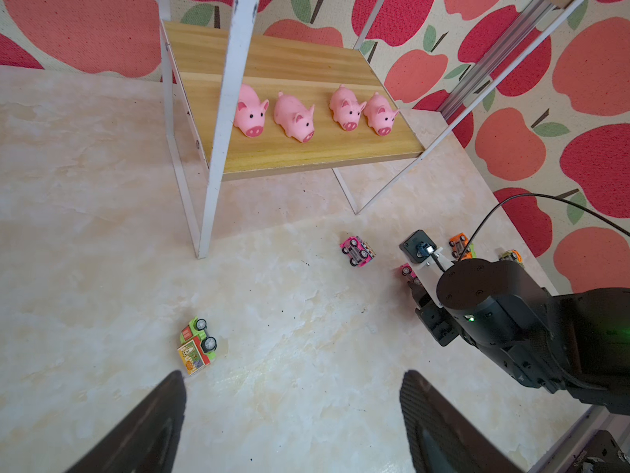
**Does the pink-and-blue truck at (358, 251) appear closer to the camera than point (196, 382) in this picture? Yes or no?**
No

**Find the depth of point (373, 263). I need it in centimetres. Round it.**
46 cm

**Guess how far the yellow-green truck at (197, 346) is from the lens. I need it in centimetres. Round it.**
27 cm

**the camera and point (28, 40) less than 73 cm apart? Yes or no?**
Yes

**Is point (291, 51) set back farther from the camera than point (178, 62)? Yes or no?**
Yes

**Any idea how far the pink-and-blue truck at (358, 251) is from the yellow-green truck at (197, 346), in centimetres? Round it.**
26 cm

**Determine the distance from point (298, 169) to point (196, 382). I need it in centimetres. Round it.**
24 cm

